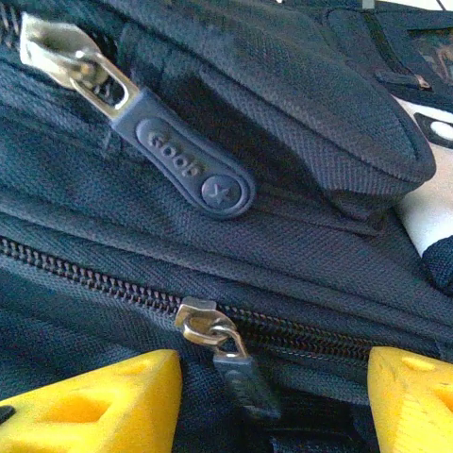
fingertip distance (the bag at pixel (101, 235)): 5.2 cm.
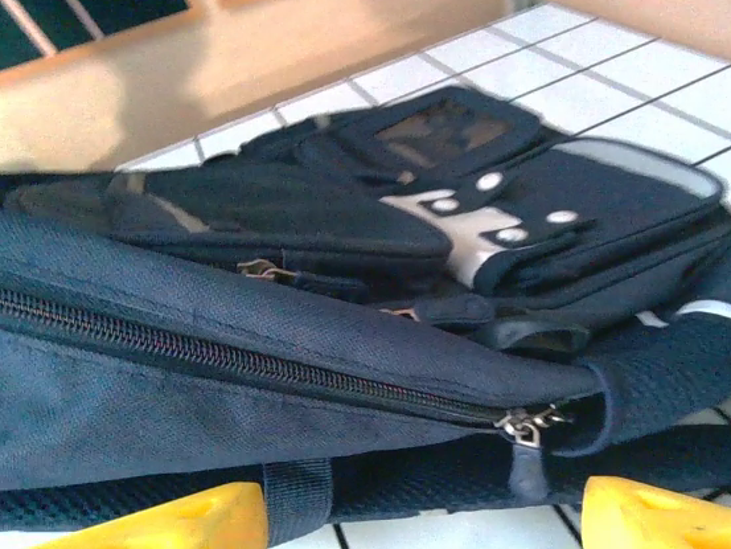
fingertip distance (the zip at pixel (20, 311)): 10.8 cm.
